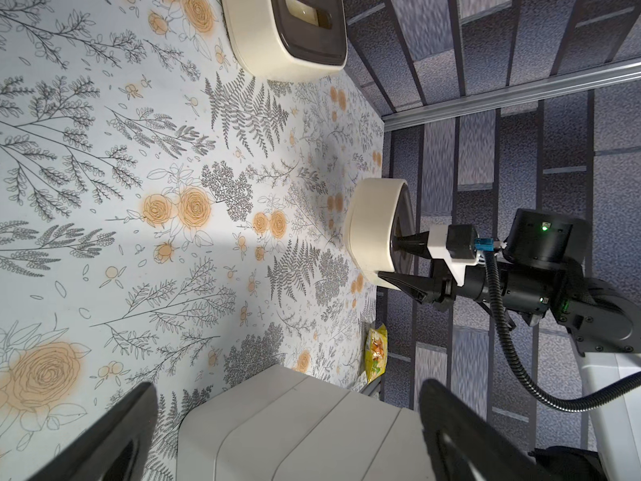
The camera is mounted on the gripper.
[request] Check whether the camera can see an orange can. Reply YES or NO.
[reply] NO
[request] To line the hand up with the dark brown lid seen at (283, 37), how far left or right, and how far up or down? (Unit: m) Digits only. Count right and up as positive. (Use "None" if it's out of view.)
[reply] 0.00, 0.14
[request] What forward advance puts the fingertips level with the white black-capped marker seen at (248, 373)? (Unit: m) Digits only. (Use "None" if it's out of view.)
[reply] None
